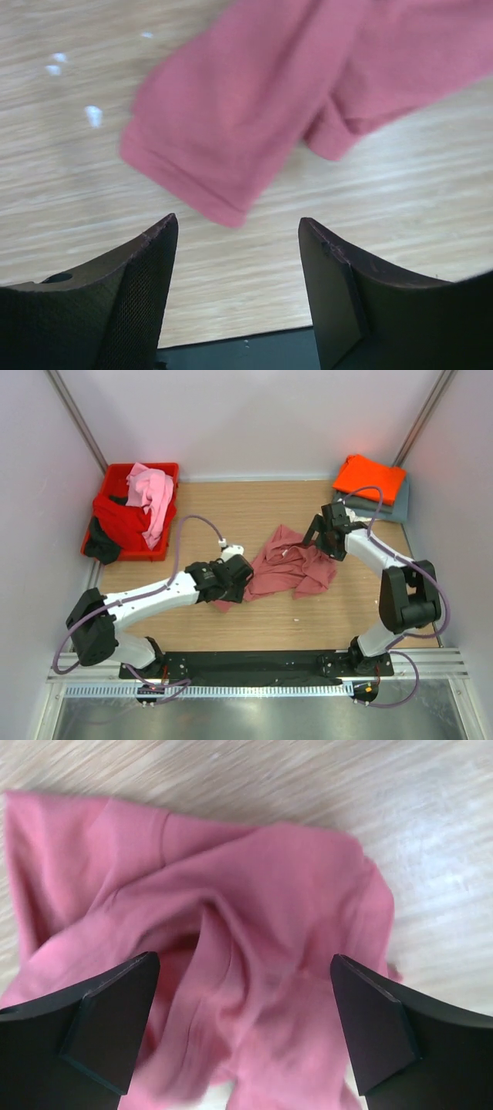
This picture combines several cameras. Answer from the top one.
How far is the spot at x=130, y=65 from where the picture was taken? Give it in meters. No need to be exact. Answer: 0.21
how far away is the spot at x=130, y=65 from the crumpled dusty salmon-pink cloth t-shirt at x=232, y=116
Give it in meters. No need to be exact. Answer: 0.08
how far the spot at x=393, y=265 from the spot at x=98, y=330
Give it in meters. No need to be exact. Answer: 0.08
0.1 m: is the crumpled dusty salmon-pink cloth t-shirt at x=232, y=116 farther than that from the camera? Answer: Yes
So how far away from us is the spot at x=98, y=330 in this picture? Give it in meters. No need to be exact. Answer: 0.07
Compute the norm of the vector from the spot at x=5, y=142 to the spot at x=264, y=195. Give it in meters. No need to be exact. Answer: 0.21
